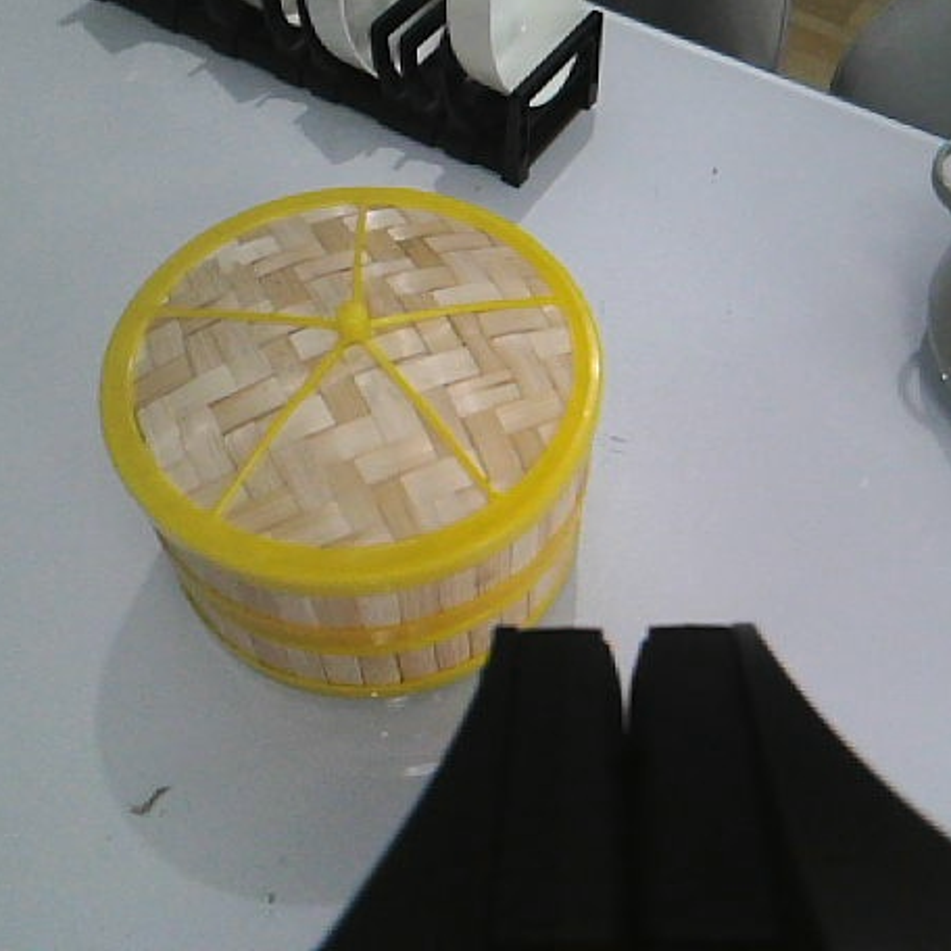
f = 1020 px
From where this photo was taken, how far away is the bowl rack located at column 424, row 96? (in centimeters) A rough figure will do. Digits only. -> 75
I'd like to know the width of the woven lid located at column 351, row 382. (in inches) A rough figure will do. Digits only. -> 8
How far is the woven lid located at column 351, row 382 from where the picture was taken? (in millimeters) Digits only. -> 440
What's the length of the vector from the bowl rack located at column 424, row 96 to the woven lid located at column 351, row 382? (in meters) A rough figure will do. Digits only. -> 0.38
